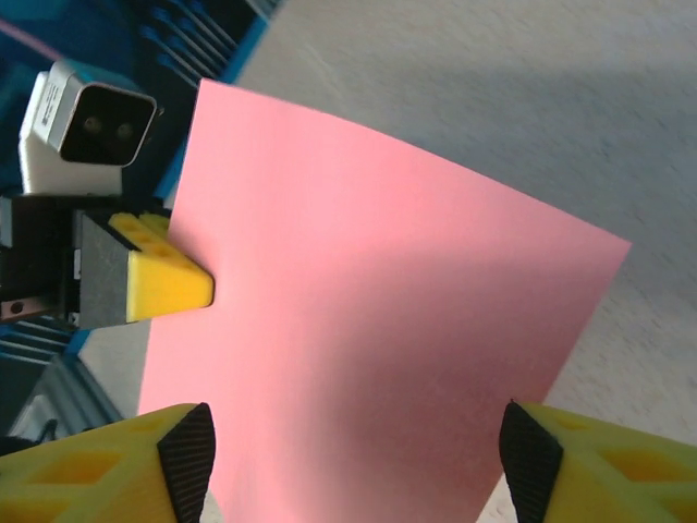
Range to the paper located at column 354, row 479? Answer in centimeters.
Estimated at 15.0 cm.
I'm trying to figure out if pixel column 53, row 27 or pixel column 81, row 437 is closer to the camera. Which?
Pixel column 81, row 437, I think.
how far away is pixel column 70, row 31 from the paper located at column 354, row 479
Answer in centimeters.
approx 75.0 cm
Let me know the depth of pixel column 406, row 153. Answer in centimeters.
Roughly 13.5 cm from the viewpoint.
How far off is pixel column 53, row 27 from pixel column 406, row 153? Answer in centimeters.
71.1 cm
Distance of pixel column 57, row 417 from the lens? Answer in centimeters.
63.1 cm from the camera.
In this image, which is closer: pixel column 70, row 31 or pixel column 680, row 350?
Pixel column 680, row 350 is closer to the camera.
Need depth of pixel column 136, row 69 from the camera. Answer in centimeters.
The depth is 68.9 cm.
